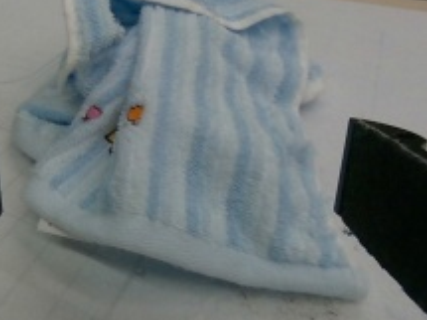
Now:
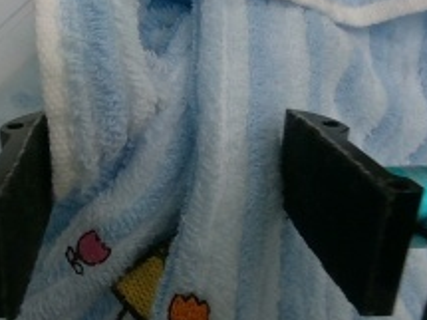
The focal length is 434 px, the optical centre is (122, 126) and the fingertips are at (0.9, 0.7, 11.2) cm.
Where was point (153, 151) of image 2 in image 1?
[119, 64]
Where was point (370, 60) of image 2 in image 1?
[247, 44]
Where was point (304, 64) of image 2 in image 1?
[196, 31]
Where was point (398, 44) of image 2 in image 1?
[265, 39]
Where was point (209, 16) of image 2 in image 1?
[145, 15]
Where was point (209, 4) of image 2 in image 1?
[145, 11]
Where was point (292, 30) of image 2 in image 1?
[190, 20]
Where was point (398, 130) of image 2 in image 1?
[265, 72]
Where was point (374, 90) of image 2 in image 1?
[245, 51]
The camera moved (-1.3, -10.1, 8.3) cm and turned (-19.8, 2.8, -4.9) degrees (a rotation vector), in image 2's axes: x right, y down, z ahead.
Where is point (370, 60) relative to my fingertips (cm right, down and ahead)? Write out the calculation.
Match in image 1: (247, 44)
Lens distortion: small
With the camera's turn undone = (247, 44) rotated by (19.8, -2.8, 4.9) degrees = (253, -115)
Shift in y = -115 − 60 = -175 px
Pixels from centre = -115 − 126 = -241 px
Depth = (focal length × move down − pixels from centre × move ahead) ÷ shift = (434 × (-10.1) − (-241) × 8.3) ÷ (-175) = (-4383.4 − (-2000.3)) ÷ (-175) = -2383.1 ÷ (-175) = 13.6 cm
Right of the camera = (x − centre x) × depth ÷ focal length = (370 − 122) × 13.6 ÷ 434 = 7.8 cm
Down from the camera = (y − centre y) × depth ÷ focal length = (60 − 126) × 13.6 ÷ 434 = -2.1 cm
From the fingertips = (right, down, depth) − fingertips = (7.8, -2.1, 13.6) − (0.9, 0.7, 11.2) = (6.9, -2.8, 2.4) cm
Would the fingertips close on that exact spot? no
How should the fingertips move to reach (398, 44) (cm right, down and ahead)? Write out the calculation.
Match in image 1: (265, 39)
Lens distortion: small
With the camera's turn undone = (265, 39) rotated by (19.8, -2.8, 4.9) degrees = (274, -119)
Shift in y = -119 − 44 = -163 px
Pixels from centre = -119 − 126 = -245 px
Depth = (focal length × move down − pixels from centre × move ahead) ÷ shift = (434 × (-10.1) − (-245) × 8.3) ÷ (-163) = (-4383.4 − (-2033.5)) ÷ (-163) = -2349.9 ÷ (-163) = 14.4 cm
Right of the camera ≈ 9.3 cm
Down from the camera ≈ -2.8 cm
From the fingertips = (right, down, depth) − fingertips = (9.3, -2.8, 14.4) − (0.9, 0.7, 11.2) = (8.4, -3.5, 3.2) cm
Would the fingertips close on that exact spot? no
